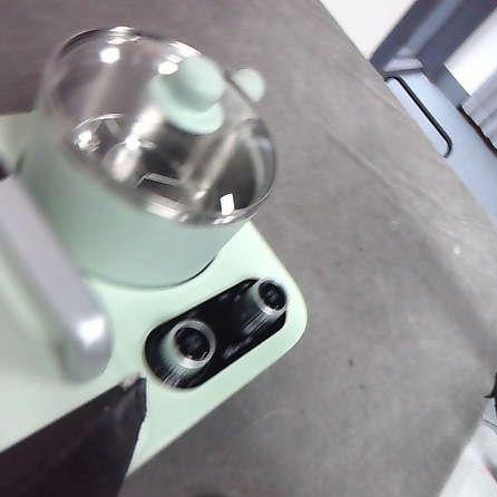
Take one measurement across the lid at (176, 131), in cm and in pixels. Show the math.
True span ≈ 15.5 cm
Opposite edges: (44, 82), (273, 168)
Span in the image = sqrt((273 - 44)^2 + (168 - 82)^2) = 245 px
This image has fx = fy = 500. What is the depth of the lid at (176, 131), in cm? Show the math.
Distance = focal length * true span / span in the image = 500 * 15.5 / 245 = 31.6 cm
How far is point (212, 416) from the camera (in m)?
0.404
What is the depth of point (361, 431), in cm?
48.4
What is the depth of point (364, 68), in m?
0.926
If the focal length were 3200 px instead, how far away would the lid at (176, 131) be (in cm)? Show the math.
Distance = focal length * true span / span in the image = 3200 * 15.5 / 245 = 202.4 cm
